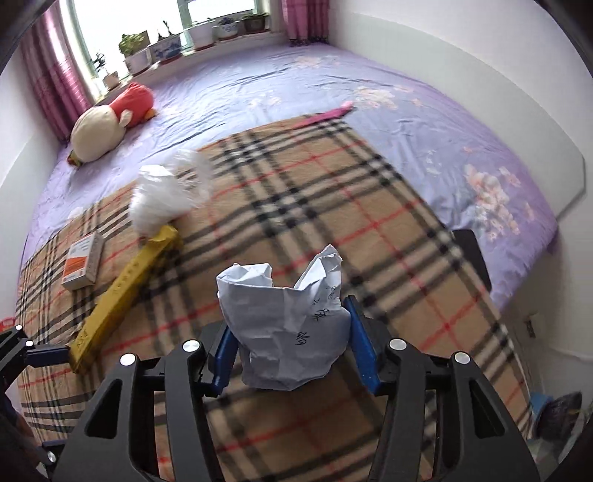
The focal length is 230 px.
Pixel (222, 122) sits 706 mm from the camera.
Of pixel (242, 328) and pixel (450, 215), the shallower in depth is pixel (242, 328).
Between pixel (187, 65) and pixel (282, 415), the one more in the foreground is pixel (282, 415).
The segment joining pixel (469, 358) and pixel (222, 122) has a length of 872 mm.
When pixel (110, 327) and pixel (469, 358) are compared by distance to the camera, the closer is pixel (469, 358).
